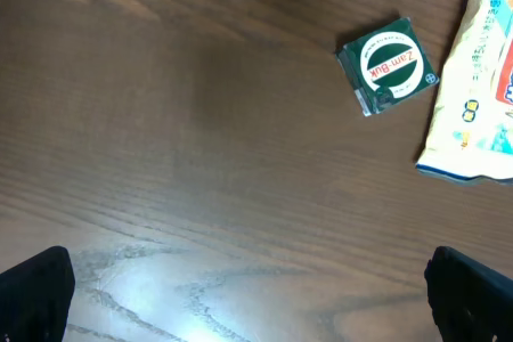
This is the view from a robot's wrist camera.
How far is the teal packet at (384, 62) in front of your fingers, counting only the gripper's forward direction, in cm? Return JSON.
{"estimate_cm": 23.0}
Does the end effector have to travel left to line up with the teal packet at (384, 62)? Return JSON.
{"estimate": false}
